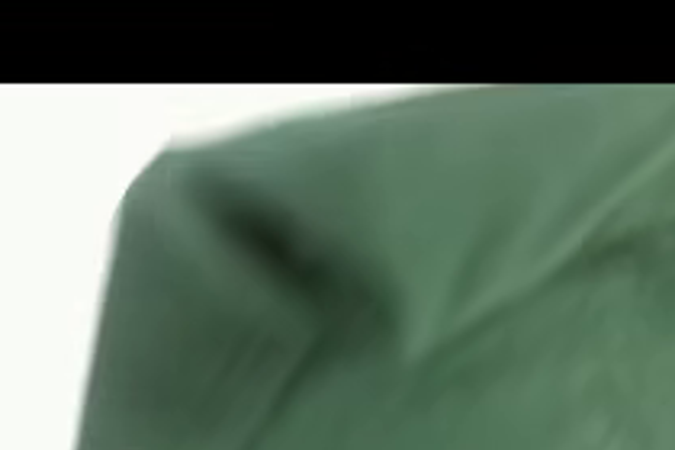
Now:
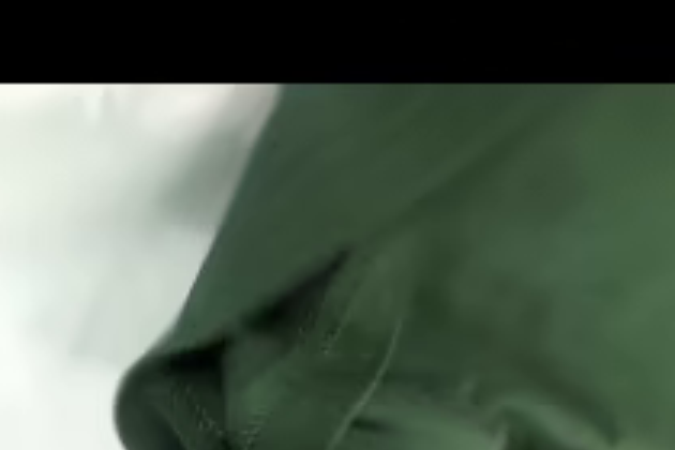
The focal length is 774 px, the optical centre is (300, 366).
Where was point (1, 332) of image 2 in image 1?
out of view
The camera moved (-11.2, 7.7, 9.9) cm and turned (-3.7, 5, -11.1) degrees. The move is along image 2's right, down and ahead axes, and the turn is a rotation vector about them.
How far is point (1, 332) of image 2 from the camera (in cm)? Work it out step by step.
Match in image 1: out of view, so can't triangulate
Estimated depth ≈ 17.8 cm
